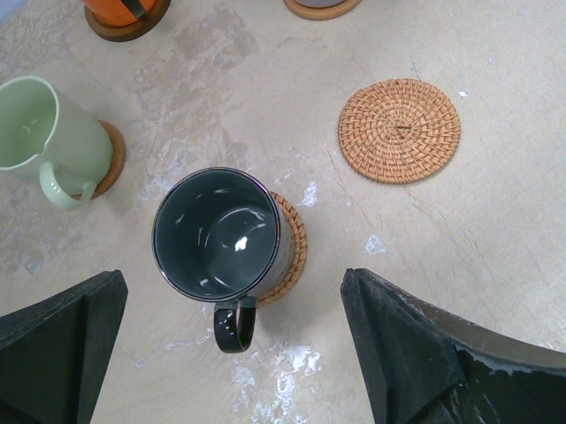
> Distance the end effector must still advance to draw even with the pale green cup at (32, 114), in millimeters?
229
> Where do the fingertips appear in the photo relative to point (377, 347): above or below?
above
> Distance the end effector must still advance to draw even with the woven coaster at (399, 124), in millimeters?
196
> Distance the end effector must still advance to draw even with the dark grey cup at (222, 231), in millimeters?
133
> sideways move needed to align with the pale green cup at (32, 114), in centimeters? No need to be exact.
20 left
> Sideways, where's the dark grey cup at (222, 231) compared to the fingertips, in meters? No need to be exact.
0.02 left
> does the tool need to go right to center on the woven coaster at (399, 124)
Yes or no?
yes
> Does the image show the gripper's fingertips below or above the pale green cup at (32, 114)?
below
